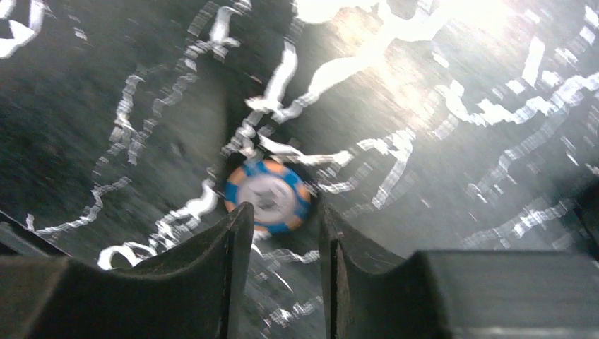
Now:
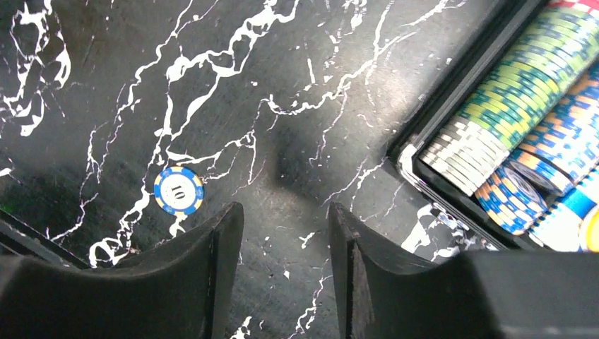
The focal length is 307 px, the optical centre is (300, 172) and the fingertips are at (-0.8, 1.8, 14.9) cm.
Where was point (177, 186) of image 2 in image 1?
[265, 191]
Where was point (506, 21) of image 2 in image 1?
out of view
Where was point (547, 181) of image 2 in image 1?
out of view
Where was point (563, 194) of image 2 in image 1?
out of view
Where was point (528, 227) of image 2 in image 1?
out of view
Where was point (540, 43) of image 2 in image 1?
out of view
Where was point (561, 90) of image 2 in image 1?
out of view
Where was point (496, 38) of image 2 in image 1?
out of view
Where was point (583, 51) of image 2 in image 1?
out of view
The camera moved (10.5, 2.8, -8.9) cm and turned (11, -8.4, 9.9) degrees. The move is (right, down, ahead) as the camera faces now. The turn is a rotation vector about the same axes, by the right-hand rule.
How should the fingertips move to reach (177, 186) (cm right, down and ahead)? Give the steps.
Same point in image 1: (265, 191)
Lens distortion: small
With the camera's turn undone = (265, 191) rotated by (-11, 8.4, -9.9) degrees = (319, 253)
Shift in x = 319 − 177 = 142 px
Pixels from centre = 319 − 300 = 19 px
Depth = (focal length × move right − pixels from centre × move ahead) / shift = (307 × 10.5 − 19 × (-8.9)) / 142 = (3223.5 − (-169.1)) / 142 = 3392.6 / 142 = 23.9 cm
Right of the camera = (x − centre x) × depth / focal length = (177 − 300) × 23.9 / 307 = -9.6 cm
Down from the camera = (y − centre y) × depth / focal length = (186 − 172) × 23.9 / 307 = 1.1 cm
From the fingertips = (right, down, depth) − fingertips = (-9.6, 1.1, 23.9) − (-0.8, 1.8, 14.9) = (-8.8, -0.7, 9.0) cm
Between the fingers? no
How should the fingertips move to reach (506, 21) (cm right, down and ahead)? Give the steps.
Same point in image 1: out of view, so can't triangulate
Depth by eye ≈ 17.8 cm
Right of the camera ≈ 12.1 cm
Down from the camera ≈ -8.9 cm
From the fingertips = (right, down, depth) − fingertips = (12.1, -8.9, 17.8) − (-0.8, 1.8, 14.9) = (12.9, -10.7, 2.9) cm
Between the fingers? no
